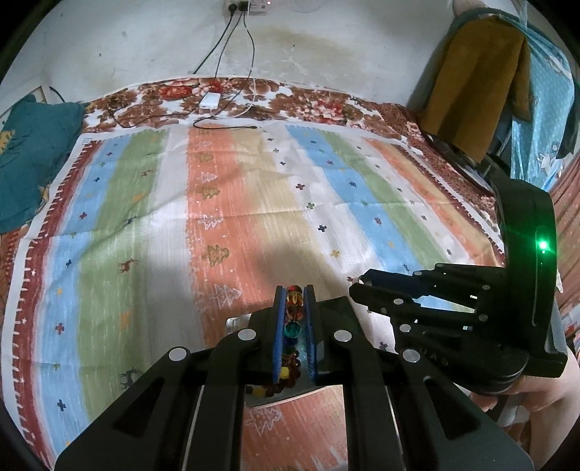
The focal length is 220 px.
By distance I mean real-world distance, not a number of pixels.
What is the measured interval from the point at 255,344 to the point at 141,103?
923 millimetres

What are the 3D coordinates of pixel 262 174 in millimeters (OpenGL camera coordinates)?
(-69, 142, -470)

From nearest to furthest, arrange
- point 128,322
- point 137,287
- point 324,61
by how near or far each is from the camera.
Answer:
point 128,322, point 137,287, point 324,61

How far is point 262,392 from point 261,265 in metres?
0.18

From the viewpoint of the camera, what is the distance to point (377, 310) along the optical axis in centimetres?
15.1

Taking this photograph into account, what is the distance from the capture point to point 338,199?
1.524ft

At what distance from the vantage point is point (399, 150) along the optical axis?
867mm

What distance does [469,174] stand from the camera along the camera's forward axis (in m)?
0.90

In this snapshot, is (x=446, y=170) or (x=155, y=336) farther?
(x=446, y=170)

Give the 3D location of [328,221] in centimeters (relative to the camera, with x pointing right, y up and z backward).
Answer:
(6.5, 3.3, -41.6)

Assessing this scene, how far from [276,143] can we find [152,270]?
0.47 meters

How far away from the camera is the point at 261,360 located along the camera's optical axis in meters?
0.07

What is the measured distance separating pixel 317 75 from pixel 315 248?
96.6cm

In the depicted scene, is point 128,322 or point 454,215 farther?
point 454,215

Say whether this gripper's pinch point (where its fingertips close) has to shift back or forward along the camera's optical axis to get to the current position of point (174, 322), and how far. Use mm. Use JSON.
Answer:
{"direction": "forward", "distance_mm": 100}

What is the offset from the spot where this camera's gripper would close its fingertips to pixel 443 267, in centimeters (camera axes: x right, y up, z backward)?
(13.0, 1.1, -3.0)

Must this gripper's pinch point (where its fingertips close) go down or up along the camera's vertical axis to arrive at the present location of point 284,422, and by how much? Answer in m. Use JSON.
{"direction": "down", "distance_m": 0.168}

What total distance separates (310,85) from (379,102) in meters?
0.46

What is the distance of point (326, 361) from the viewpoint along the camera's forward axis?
2.63 inches

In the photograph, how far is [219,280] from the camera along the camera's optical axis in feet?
0.95

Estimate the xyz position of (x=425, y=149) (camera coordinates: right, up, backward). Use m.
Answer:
(0.693, 0.475, -0.957)

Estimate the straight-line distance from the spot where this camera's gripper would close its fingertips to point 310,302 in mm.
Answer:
29

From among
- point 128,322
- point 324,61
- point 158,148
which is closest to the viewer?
point 128,322

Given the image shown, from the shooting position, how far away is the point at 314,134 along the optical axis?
0.69m

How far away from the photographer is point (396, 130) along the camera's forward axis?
97.2cm

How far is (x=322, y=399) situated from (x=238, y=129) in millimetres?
669

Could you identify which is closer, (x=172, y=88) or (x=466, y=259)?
(x=466, y=259)
